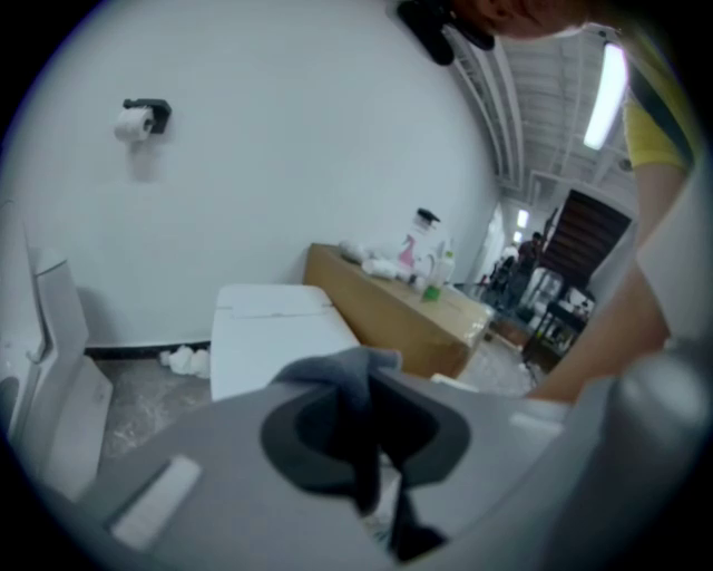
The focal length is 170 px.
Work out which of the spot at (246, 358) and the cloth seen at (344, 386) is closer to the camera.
the cloth seen at (344, 386)
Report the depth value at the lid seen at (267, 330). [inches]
around 16.3 inches
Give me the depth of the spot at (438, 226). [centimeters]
around 153.8 centimeters
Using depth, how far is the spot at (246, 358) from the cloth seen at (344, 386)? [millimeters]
around 349 millimeters
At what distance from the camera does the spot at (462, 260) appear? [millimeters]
around 2492 millimeters
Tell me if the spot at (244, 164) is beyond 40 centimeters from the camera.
yes
